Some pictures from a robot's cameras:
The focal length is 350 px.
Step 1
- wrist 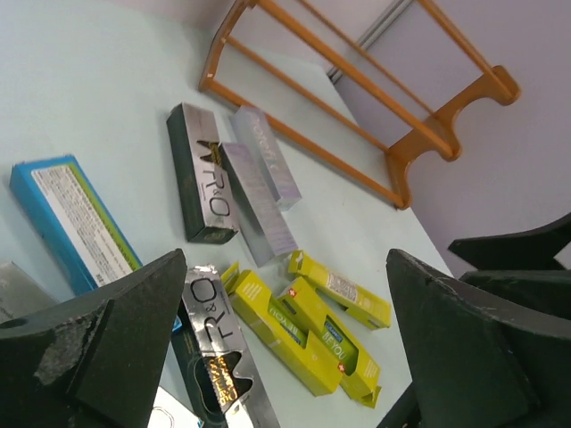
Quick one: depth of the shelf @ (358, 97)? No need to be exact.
92cm
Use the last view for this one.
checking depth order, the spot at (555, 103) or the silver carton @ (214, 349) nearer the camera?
the silver carton @ (214, 349)
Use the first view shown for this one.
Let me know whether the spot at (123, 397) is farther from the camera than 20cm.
no
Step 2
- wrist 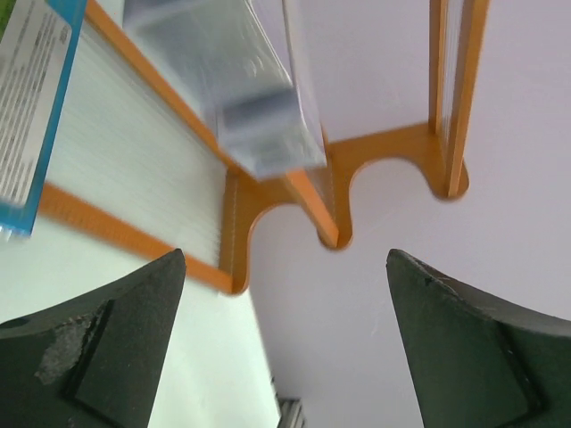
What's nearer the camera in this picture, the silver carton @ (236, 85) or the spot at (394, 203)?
the silver carton @ (236, 85)
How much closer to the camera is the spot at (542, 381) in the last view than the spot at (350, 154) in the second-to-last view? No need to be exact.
69cm
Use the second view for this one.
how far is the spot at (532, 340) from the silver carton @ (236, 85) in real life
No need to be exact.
11cm
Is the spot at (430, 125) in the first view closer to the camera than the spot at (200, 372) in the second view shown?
no
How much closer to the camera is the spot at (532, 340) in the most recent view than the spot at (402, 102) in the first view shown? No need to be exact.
80cm
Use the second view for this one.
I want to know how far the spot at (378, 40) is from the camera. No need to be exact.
47cm
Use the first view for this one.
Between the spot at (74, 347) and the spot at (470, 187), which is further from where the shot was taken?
the spot at (470, 187)
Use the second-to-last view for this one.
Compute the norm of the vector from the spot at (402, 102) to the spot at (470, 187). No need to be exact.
26cm
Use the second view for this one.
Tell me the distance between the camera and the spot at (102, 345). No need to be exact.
8cm
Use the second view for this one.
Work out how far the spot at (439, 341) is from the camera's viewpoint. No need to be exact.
10cm
